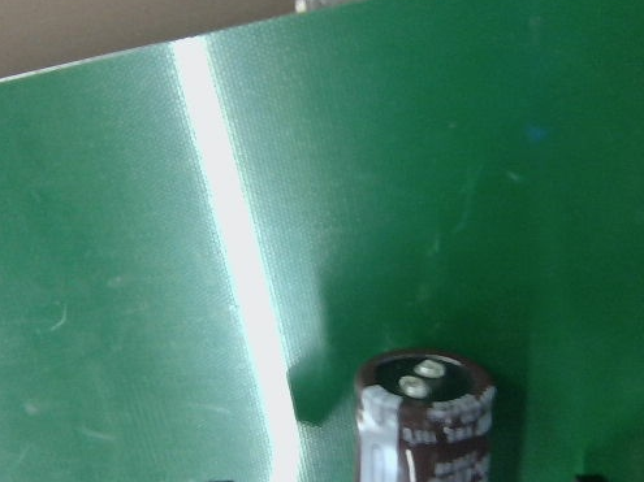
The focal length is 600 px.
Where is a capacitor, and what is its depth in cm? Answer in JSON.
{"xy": [423, 416], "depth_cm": 11.8}
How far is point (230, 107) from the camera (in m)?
0.136
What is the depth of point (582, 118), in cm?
12.1
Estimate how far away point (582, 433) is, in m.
0.141
